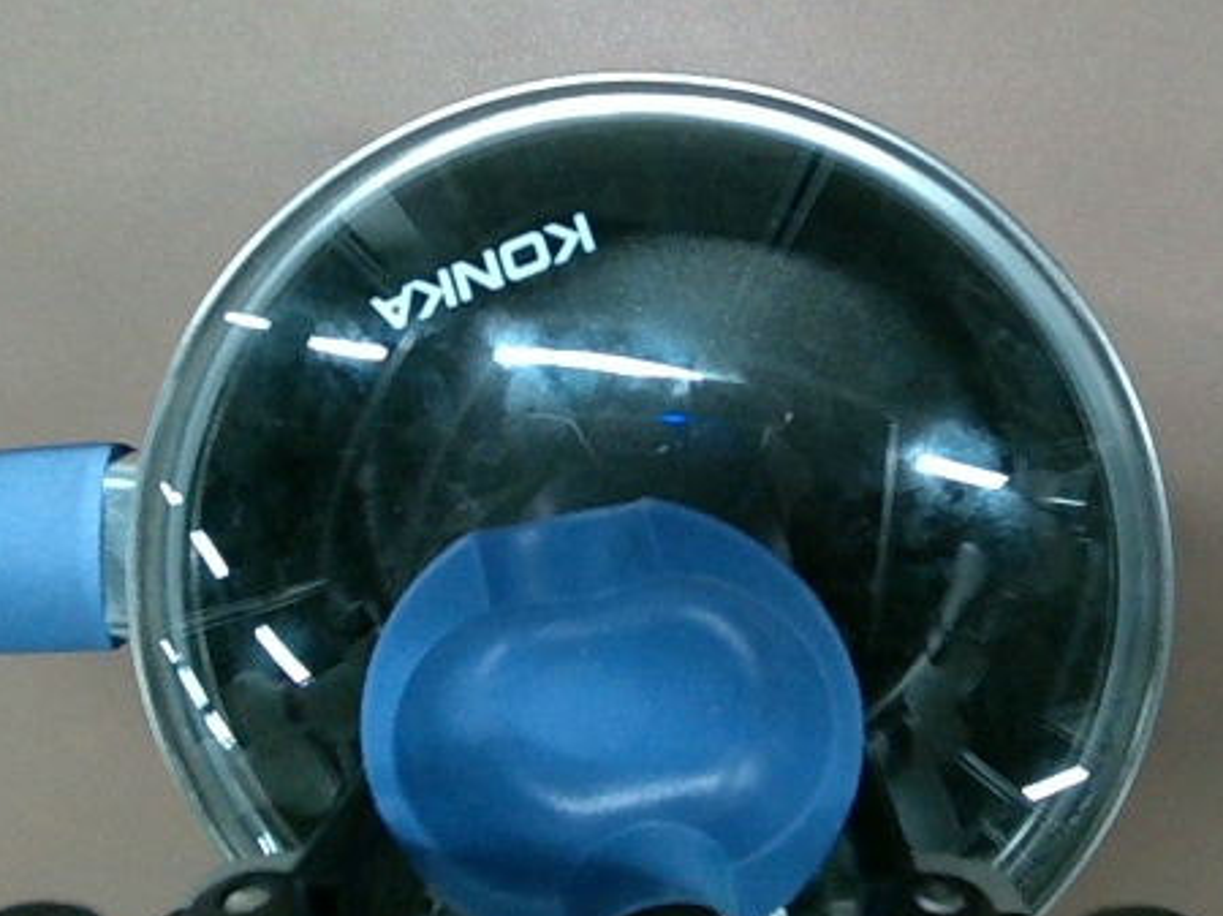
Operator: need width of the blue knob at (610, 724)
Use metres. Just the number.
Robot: 0.059
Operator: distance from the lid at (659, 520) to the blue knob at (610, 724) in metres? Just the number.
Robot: 0.025
